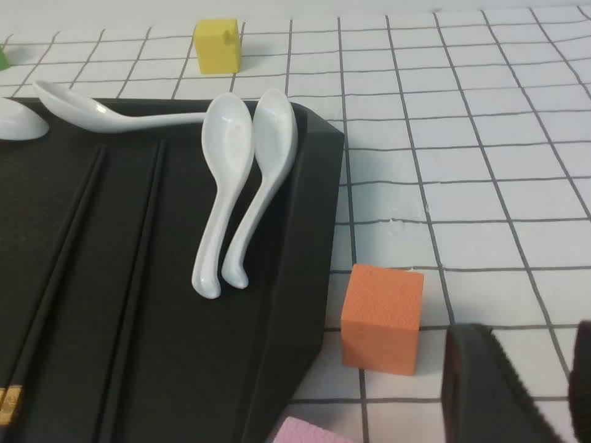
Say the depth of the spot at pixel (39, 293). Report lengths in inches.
Approximately 12.3 inches.

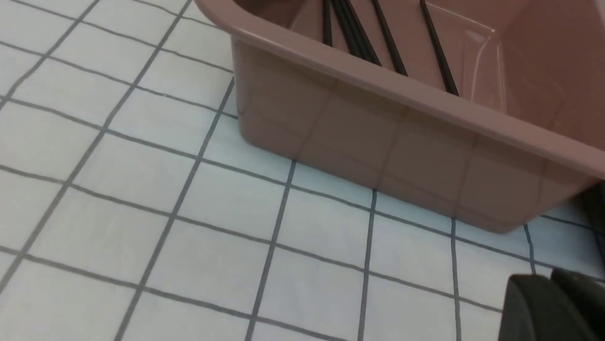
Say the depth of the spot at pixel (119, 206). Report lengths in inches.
Approximately 11.2 inches.

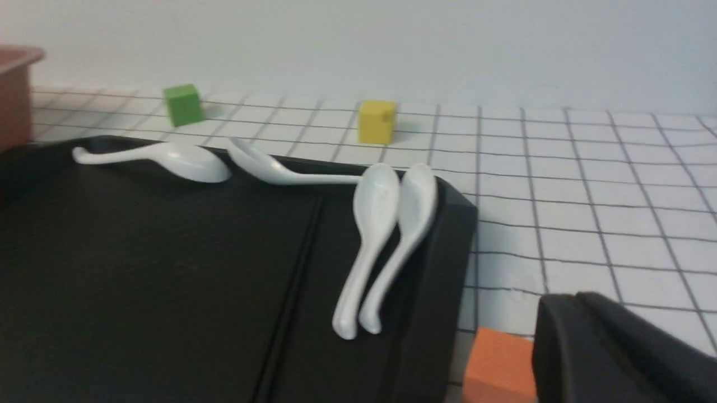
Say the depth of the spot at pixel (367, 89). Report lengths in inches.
Approximately 24.0 inches.

